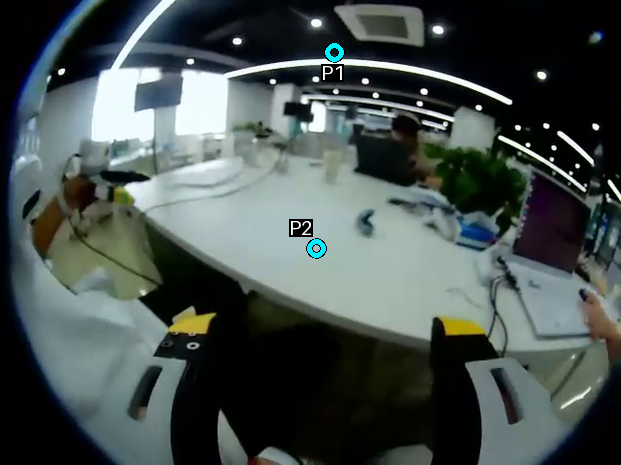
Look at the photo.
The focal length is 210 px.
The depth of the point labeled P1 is 10.6 feet.
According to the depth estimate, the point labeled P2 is 1.3 feet from the camera.
